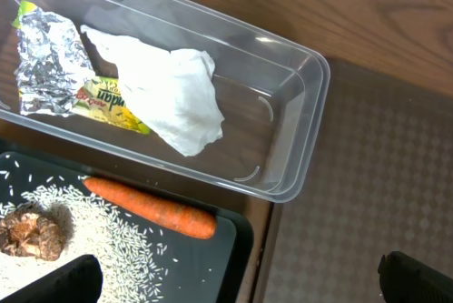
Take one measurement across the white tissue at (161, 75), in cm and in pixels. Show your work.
Physical span ≈ 9.1 cm
Opposite edges: (124, 99), (202, 51)
Apparent span = sqrt((202 - 124)^2 + (99 - 51)^2) = 92 px
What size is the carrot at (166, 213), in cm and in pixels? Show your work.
Physical span ≈ 13.0 cm
Opposite edges: (86, 187), (214, 229)
Apparent span = sqrt((214 - 86)^2 + (229 - 187)^2) = 135 px
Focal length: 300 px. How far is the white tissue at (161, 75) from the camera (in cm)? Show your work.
Depth = focal length * physical span / apparent span = 300 * 9.1 / 92 = 29.7 cm
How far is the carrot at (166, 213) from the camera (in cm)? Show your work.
Depth = focal length * physical span / apparent span = 300 * 13.0 / 135 = 28.9 cm
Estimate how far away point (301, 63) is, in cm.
26.3
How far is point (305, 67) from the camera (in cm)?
26.4
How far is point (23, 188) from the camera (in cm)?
28.4
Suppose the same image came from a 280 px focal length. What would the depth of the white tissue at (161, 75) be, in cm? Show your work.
Depth = focal length * physical span / apparent span = 280 * 9.1 / 92 = 27.7 cm
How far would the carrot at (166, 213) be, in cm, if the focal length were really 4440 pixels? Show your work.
Depth = focal length * physical span / apparent span = 4440 * 13.0 / 135 = 427.6 cm
